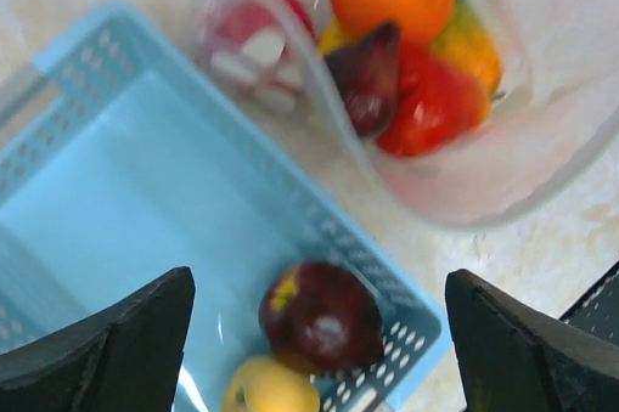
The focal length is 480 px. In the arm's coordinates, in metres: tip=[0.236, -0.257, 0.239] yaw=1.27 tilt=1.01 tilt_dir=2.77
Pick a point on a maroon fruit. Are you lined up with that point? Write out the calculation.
Maroon fruit: pixel (370, 72)
Spot straight below the gripper: (299, 283)
Offset right in the image: about 0.032 m
Offset up in the image: about 0.105 m
Image right, in the arm's axes = (cos(yaw), sin(yaw)) = (cos(1.27), sin(1.27)) = (0.296, 0.955)
Image up, in the arm's axes = (-sin(yaw), cos(yaw)) = (-0.955, 0.296)
Move = offset right * image right + offset up * image up = 0.032 * (0.296, 0.955) + 0.105 * (-0.955, 0.296) = (-0.091, 0.062) m
Goal = tip + move = (0.236, -0.257) + (-0.091, 0.062) = (0.145, -0.195) m
Distance to move = sqrt((-0.091)^2 + 0.062^2) = 0.110 m
Lined up (within 0.02 m)? 0.110 >= 0.02, so no
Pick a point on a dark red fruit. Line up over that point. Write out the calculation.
Dark red fruit: pixel (320, 316)
Spot straight below the gripper: (299, 283)
Offset right in the image: about 0.013 m
Offset up in the image: about -0.021 m
Image right, in the arm's axes = (cos(yaw), sin(yaw)) = (cos(1.27), sin(1.27)) = (0.296, 0.955)
Image up, in the arm's axes = (-sin(yaw), cos(yaw)) = (-0.955, 0.296)
Move = offset right * image right + offset up * image up = 0.013 * (0.296, 0.955) + (-0.021) * (-0.955, 0.296) = (0.024, 0.006) m
Goal = tip + move = (0.236, -0.257) + (0.024, 0.006) = (0.260, -0.251) m
Distance to move = sqrt(0.024^2 + 0.006^2) = 0.025 m
Already lined up (within 0.02 m)? 0.025 >= 0.02, so no
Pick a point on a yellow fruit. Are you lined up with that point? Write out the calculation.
Yellow fruit: pixel (270, 405)
Spot straight below the gripper: (299, 283)
Offset right in the image: about -0.018 m
Offset up in the image: about -0.078 m
Image right, in the arm's axes = (cos(yaw), sin(yaw)) = (cos(1.27), sin(1.27)) = (0.296, 0.955)
Image up, in the arm's axes = (-sin(yaw), cos(yaw)) = (-0.955, 0.296)
Move = offset right * image right + offset up * image up = -0.018 * (0.296, 0.955) + (-0.078) * (-0.955, 0.296) = (0.069, -0.040) m
Goal = tip + move = (0.236, -0.257) + (0.069, -0.040) = (0.305, -0.297) m
Distance to move = sqrt(0.069^2 + (-0.040)^2) = 0.080 m
Lined up (within 0.02 m)? 0.080 >= 0.02, so no
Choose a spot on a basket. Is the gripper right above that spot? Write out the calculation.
Basket: pixel (105, 196)
Spot straight below the gripper: (299, 283)
Offset right in the image: about -0.143 m
Offset up in the image: about 0.065 m
Image right, in the arm's axes = (cos(yaw), sin(yaw)) = (cos(1.27), sin(1.27)) = (0.296, 0.955)
Image up, in the arm's axes = (-sin(yaw), cos(yaw)) = (-0.955, 0.296)
Move = offset right * image right + offset up * image up = -0.143 * (0.296, 0.955) + 0.065 * (-0.955, 0.296) = (-0.104, -0.117) m
Goal = tip + move = (0.236, -0.257) + (-0.104, -0.117) = (0.132, -0.374) m
Distance to move = sqrt((-0.104)^2 + (-0.117)^2) = 0.157 m
Lined up (within 0.02 m)? 0.157 >= 0.02, so no
